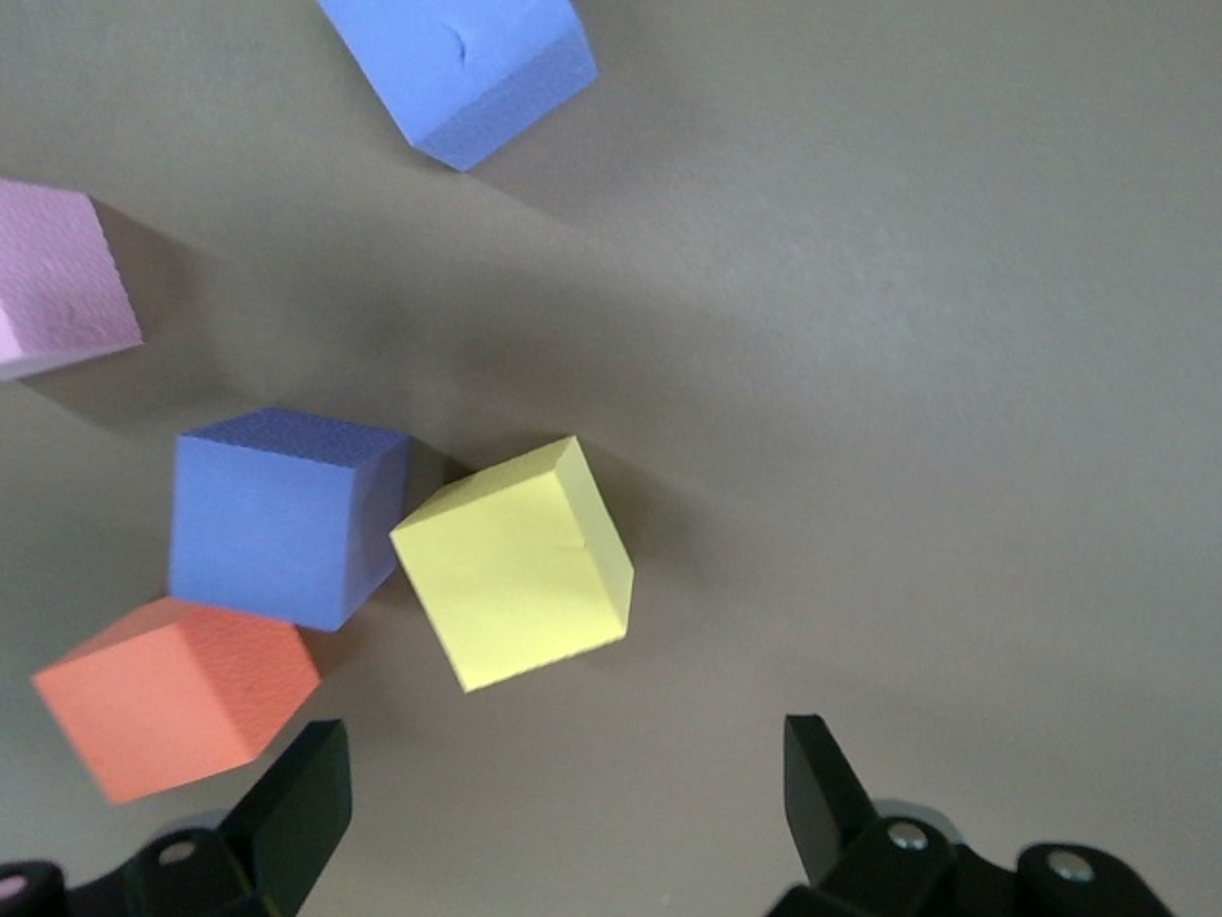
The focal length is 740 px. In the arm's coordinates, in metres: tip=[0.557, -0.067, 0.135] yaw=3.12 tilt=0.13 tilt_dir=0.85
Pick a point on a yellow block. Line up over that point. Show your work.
Yellow block: at (516, 564)
Spot straight below the gripper: (600, 590)
Gap right in the image ≈ -0.028 m
Gap up in the image ≈ 0.008 m
Image right, in the arm's axes = (cos(yaw), sin(yaw)) = (cos(3.12), sin(3.12)) = (-1.000, 0.022)
Image up, in the arm's axes = (-sin(yaw), cos(yaw)) = (-0.022, -1.000)
Move = gap right × image right + gap up × image up = -0.028 × (-1.000, 0.022) + 0.008 × (-0.022, -1.000) = (0.028, -0.009) m
Target = tip + move = (0.557, -0.067) + (0.028, -0.009) = (0.585, -0.076) m
Distance to move = √(0.028² + (-0.009)²) = 0.029 m
Lined up to begin with (within 0.02 m)? 0.029 ≥ 0.02, so no
